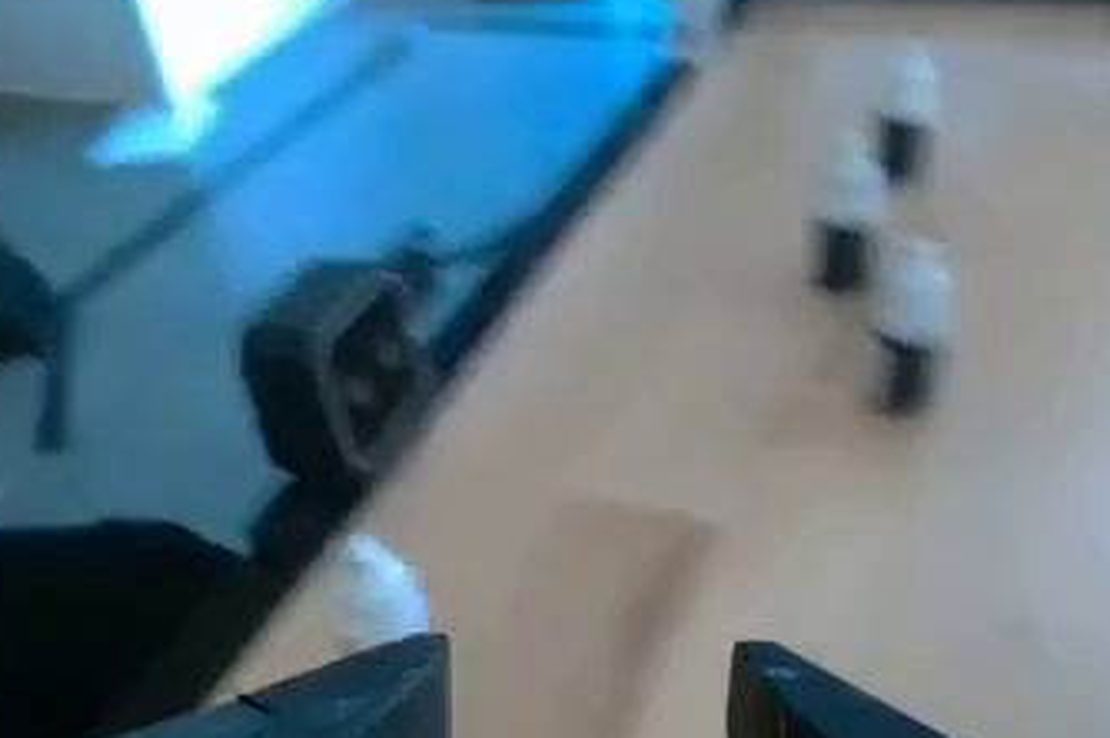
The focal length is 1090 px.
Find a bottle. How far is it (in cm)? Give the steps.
Pixel: (855, 211)
Opposite edges: (834, 289), (871, 147)
Size in the image = sqrt((871 - 834)**2 + (289 - 147)**2) = 147 px
True size ~ 4.5 cm
Depth = focal length * true size / size in the image = 1090 * 4.5 / 147 = 33.4 cm
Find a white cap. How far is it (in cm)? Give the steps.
Pixel: (915, 297)
Opposite edges: (912, 237), (912, 344)
Size in the image = 344 - 237 = 107 px
True size ~ 2.8 cm
Depth = focal length * true size / size in the image = 1090 * 2.8 / 107 = 28.5 cm
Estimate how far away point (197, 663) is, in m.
0.264
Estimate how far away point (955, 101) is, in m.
0.462
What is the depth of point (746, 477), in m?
0.295
